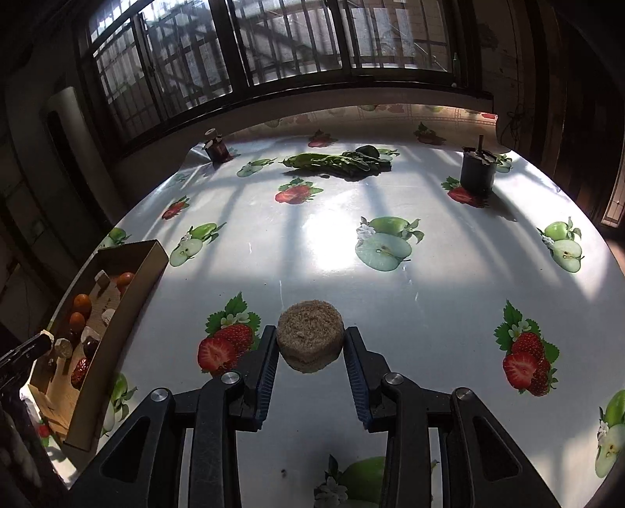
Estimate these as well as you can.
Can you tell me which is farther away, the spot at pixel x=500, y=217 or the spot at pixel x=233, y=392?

spot at pixel x=500, y=217

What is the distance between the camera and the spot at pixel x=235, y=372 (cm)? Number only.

8.1

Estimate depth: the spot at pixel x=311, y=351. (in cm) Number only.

10.1

